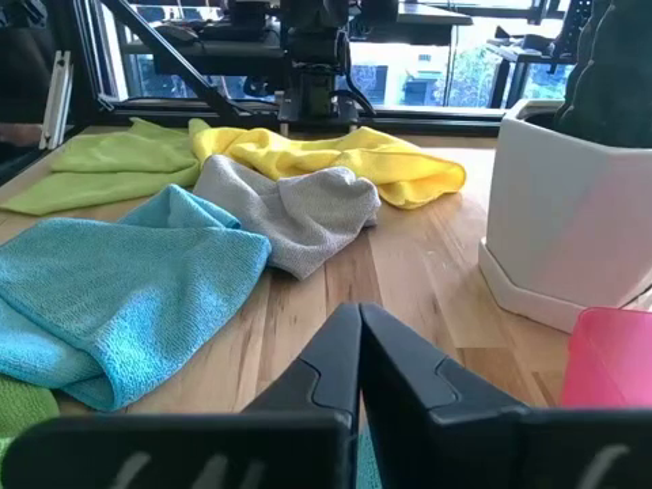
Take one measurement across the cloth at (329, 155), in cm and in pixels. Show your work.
Real size ~ 34.5 cm
Endpoints: (191, 125), (462, 184)
Size in pixels = sqrt((462 - 191)**2 + (184 - 125)**2) = 277 px
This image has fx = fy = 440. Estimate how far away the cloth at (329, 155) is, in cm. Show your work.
Depth = focal length * real size / size in pixels = 440 * 34.5 / 277 = 54.8 cm
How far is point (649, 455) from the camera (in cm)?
3.5
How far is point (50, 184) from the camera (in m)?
0.492
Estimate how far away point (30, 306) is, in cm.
30.8
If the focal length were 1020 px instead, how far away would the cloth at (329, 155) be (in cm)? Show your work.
Depth = focal length * real size / size in pixels = 1020 * 34.5 / 277 = 127.0 cm
